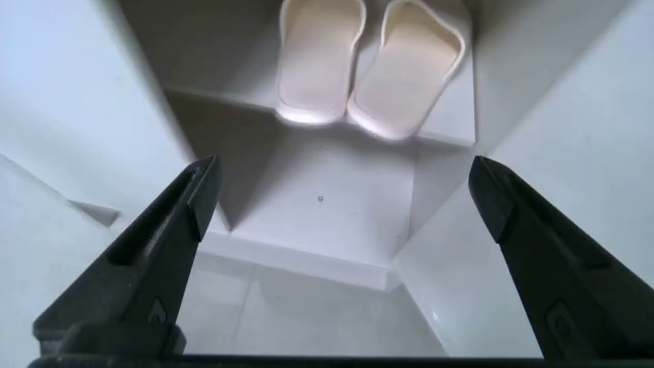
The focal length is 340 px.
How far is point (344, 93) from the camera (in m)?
0.323
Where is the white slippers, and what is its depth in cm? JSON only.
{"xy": [318, 61], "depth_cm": 33.6}
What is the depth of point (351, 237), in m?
0.489
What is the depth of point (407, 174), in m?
0.534
